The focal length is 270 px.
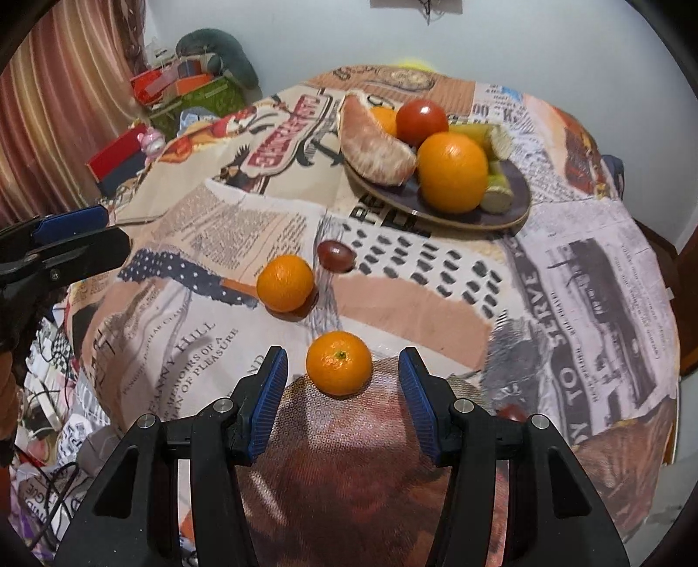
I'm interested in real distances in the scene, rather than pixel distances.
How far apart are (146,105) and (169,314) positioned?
167.0 cm

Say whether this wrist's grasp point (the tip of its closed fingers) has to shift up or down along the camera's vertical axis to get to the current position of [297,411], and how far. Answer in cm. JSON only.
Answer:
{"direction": "down", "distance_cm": 2.9}

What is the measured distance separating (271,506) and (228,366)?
0.282 ft

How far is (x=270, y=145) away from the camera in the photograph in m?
0.304

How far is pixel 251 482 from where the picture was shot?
0.335 ft

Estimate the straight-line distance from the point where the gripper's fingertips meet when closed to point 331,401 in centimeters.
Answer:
2.6

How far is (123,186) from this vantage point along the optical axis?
674mm

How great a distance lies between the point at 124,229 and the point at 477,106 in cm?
62.3

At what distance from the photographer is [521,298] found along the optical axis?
6.58 inches

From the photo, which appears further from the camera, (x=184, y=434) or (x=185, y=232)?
(x=185, y=232)

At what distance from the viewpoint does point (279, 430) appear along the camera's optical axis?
126mm

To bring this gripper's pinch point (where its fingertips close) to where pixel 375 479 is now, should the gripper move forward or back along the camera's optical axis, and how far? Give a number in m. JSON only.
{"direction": "back", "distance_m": 0.018}

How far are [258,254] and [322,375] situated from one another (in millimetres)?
118

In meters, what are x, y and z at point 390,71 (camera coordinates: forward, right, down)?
(0.450, 0.110, -0.485)

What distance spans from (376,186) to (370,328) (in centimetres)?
12.3

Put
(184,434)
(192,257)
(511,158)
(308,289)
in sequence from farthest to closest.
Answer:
(511,158) → (192,257) → (308,289) → (184,434)

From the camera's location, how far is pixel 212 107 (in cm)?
110.7

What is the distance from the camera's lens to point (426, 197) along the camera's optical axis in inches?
7.68

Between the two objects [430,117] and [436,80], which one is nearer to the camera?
[430,117]

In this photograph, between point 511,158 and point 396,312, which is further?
point 511,158

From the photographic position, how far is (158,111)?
1.009 m

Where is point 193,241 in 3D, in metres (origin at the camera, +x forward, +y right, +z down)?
(0.213, -0.132, -0.042)

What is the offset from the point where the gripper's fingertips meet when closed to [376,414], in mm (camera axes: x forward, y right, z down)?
(3, 18, 30)

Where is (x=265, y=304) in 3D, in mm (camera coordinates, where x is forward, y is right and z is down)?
(165, -47, 10)

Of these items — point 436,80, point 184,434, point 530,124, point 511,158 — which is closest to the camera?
point 184,434

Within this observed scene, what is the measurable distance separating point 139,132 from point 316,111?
2.609 ft

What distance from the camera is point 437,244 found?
19.3cm
